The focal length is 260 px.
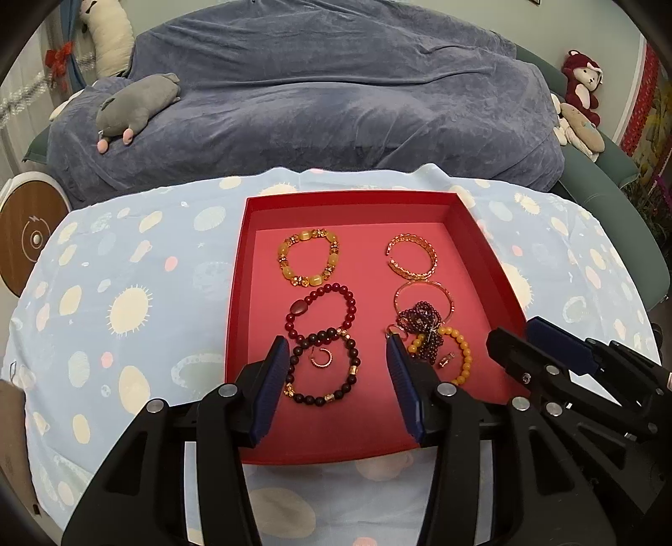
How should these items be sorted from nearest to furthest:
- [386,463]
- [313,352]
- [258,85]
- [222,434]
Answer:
1. [222,434]
2. [386,463]
3. [313,352]
4. [258,85]

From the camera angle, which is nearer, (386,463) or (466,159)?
(386,463)

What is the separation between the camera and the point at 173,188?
342mm

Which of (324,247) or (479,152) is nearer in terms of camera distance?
(324,247)

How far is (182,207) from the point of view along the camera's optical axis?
1.024 ft

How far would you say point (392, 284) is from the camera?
0.253 m

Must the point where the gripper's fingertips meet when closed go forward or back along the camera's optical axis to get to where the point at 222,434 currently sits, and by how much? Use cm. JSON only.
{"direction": "back", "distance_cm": 7.4}

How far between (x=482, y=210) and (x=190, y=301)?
0.403 meters

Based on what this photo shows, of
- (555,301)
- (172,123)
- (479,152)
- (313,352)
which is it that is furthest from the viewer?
(479,152)

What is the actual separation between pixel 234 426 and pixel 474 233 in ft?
0.891

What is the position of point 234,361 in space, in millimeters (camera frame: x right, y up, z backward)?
(-72, -62, -165)

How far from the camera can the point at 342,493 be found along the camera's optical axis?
0.140 m

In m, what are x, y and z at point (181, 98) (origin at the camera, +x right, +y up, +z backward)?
(-0.690, 0.776, -0.802)

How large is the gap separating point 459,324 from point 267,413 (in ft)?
0.679

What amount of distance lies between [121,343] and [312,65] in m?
1.127

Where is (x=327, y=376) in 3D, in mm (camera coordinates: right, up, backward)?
(-7, -83, -197)

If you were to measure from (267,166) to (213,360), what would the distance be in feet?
2.227

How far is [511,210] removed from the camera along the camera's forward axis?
353 millimetres

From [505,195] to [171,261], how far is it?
523 mm

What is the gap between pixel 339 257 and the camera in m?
0.269

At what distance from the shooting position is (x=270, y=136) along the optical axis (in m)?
0.667

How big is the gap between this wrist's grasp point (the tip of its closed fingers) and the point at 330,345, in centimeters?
8.7

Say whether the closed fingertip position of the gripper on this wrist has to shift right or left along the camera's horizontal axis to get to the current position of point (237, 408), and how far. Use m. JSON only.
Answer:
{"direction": "left", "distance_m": 0.032}

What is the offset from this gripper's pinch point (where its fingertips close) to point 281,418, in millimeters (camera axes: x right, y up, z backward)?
(-42, -77, -42)

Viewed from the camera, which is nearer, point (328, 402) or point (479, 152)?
point (328, 402)

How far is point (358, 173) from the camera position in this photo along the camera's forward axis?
1.200ft

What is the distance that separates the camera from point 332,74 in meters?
0.839
